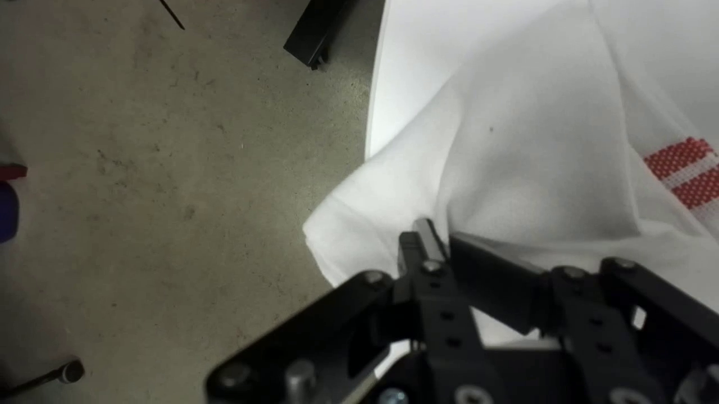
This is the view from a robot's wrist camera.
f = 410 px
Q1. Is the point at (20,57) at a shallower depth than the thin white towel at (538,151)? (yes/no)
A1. no

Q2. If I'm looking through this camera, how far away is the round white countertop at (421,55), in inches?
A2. 6.9 in

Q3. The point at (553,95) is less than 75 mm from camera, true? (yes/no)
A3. no

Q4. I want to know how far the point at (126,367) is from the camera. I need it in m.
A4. 1.294 m

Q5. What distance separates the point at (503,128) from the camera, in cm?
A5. 15.5 cm

